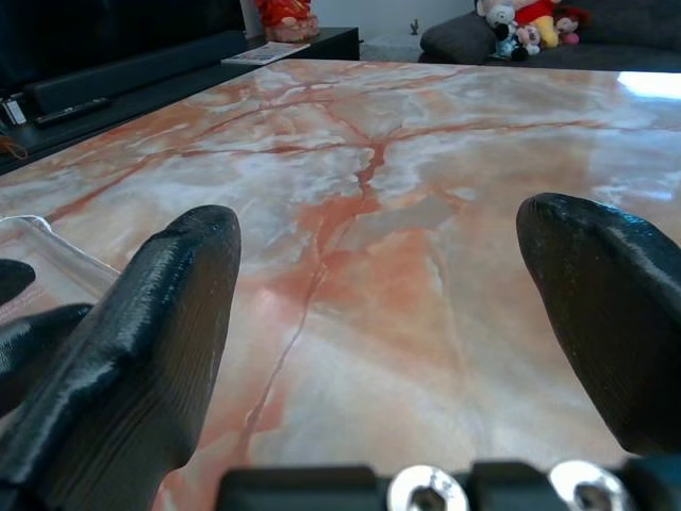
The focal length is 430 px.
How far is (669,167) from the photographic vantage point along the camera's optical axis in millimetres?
310

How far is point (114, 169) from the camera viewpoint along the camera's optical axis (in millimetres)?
441

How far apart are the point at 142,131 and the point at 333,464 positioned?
501mm

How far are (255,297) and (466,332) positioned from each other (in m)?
0.116

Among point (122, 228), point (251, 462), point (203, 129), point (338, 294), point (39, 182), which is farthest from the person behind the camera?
point (203, 129)

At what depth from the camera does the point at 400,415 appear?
6.82 inches

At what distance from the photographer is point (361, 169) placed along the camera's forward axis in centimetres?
37.0

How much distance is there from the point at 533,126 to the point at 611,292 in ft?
1.261

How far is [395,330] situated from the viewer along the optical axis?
21.2 cm

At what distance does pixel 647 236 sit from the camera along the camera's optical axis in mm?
70

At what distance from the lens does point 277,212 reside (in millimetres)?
323

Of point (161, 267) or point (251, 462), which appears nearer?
point (161, 267)

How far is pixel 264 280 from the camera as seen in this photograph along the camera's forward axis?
10.12 inches

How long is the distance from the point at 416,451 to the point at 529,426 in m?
0.044

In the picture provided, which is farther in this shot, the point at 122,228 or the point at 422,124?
the point at 422,124

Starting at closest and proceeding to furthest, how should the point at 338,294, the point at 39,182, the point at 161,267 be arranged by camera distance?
the point at 161,267
the point at 338,294
the point at 39,182

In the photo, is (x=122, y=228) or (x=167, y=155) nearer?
(x=122, y=228)

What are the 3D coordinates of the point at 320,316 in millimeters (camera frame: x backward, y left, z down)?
(-227, 10, 33)

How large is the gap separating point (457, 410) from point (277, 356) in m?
0.086

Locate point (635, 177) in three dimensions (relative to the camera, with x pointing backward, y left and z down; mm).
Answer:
(-305, -211, -54)

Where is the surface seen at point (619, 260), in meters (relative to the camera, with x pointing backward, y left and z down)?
(-0.067, -0.044, 0.001)

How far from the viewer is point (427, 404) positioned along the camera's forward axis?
0.577 feet

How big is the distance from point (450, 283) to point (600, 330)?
0.164 meters
